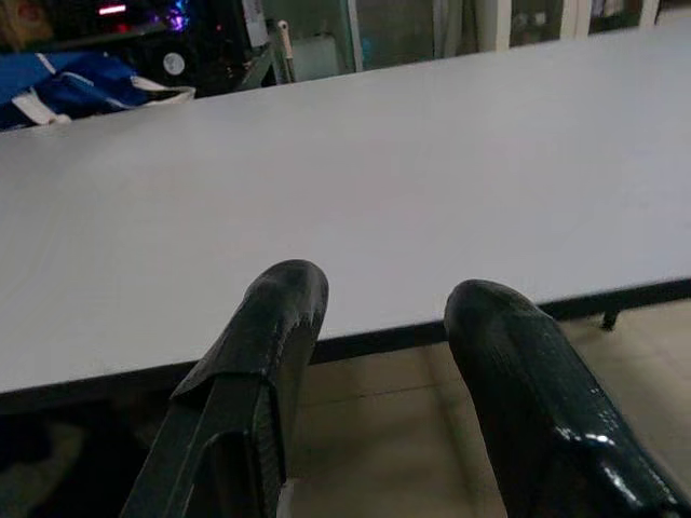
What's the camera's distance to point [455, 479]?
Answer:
0.803m
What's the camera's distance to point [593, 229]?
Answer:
0.282m
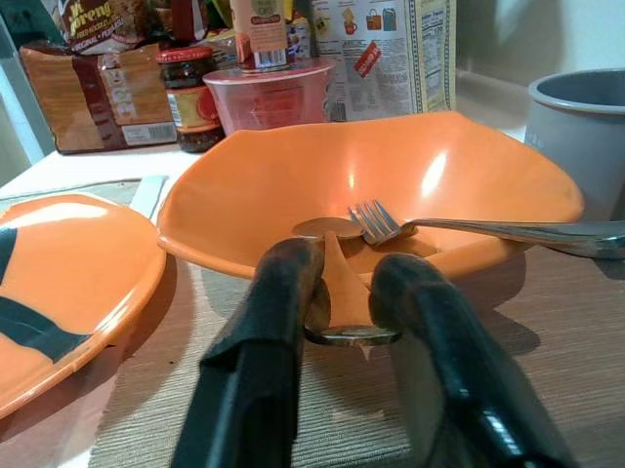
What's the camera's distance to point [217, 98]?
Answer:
0.360m
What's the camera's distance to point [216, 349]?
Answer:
0.063m
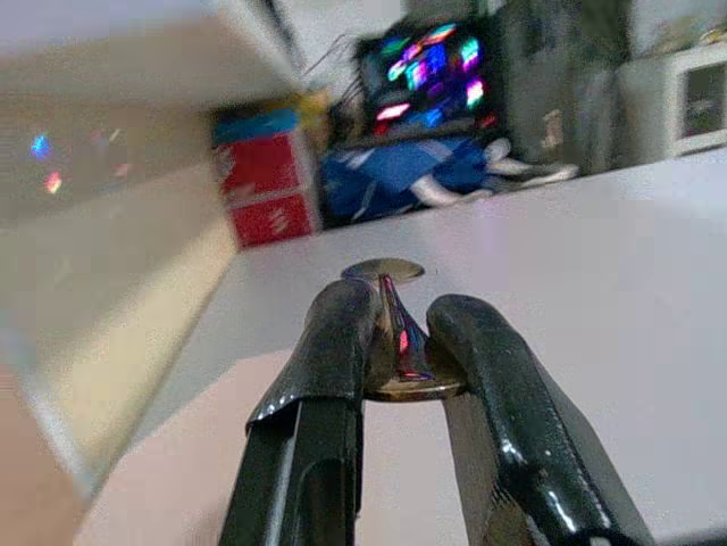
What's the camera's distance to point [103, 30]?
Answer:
0.246m
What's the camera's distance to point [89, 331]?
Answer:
0.368m
